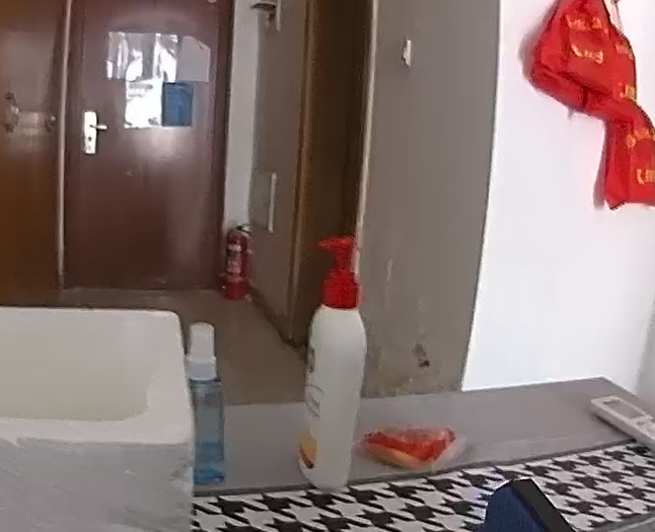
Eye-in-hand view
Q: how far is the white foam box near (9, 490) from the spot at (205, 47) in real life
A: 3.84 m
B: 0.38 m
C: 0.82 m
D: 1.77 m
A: A
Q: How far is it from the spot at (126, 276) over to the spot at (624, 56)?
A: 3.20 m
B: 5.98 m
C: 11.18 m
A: A
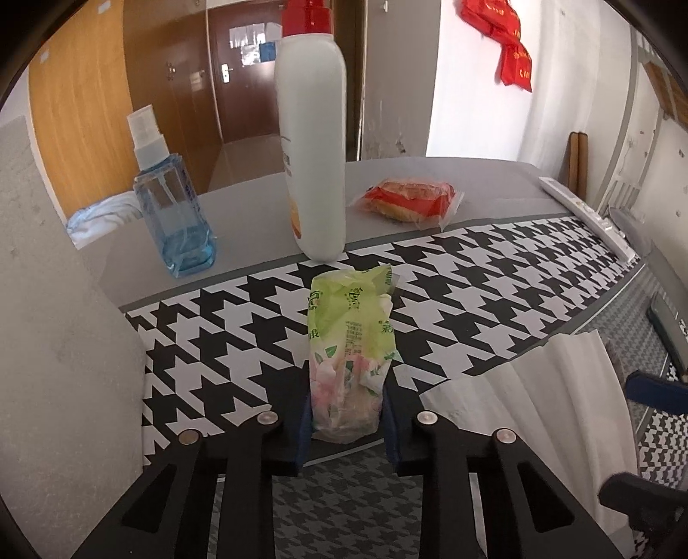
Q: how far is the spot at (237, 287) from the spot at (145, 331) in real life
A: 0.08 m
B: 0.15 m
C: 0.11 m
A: A
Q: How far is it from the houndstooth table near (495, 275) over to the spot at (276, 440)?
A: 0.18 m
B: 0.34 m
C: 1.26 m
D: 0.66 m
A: A
